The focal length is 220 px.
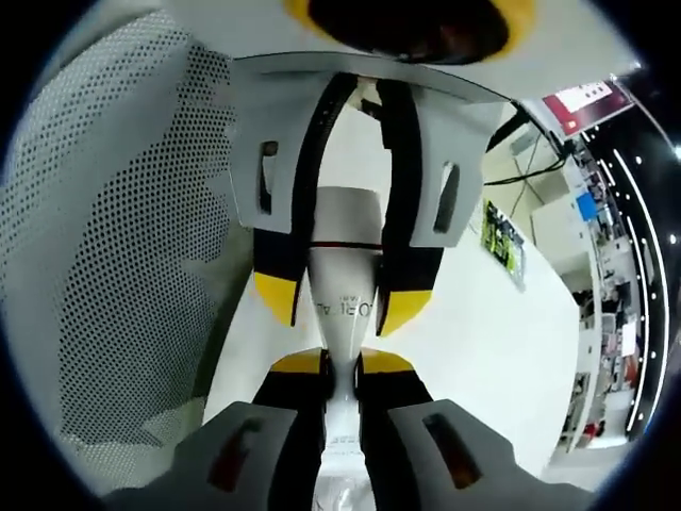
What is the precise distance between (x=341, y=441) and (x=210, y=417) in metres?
0.108

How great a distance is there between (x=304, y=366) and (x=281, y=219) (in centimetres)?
6.0

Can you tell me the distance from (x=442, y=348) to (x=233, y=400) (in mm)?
208

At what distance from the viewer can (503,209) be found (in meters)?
1.769

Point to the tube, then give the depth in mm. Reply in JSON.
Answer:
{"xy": [346, 277], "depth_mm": 104}

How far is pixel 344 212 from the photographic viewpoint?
0.112 meters

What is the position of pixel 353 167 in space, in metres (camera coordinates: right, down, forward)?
(0.012, -0.093, 0.240)

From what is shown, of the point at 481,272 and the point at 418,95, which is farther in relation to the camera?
the point at 481,272

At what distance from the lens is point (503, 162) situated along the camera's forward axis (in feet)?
7.305

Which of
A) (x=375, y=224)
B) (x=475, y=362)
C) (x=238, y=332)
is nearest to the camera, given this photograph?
(x=375, y=224)

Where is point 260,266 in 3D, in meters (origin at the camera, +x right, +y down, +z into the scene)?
(-0.035, 0.007, 0.091)

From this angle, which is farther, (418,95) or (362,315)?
(362,315)

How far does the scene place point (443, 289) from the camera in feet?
0.767

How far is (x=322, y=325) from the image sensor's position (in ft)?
0.335

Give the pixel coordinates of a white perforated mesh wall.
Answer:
(118, 267)

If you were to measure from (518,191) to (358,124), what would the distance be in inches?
116.63

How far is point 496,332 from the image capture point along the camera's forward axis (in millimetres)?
252

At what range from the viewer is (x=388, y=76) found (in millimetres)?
46

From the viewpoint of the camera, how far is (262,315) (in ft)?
0.527
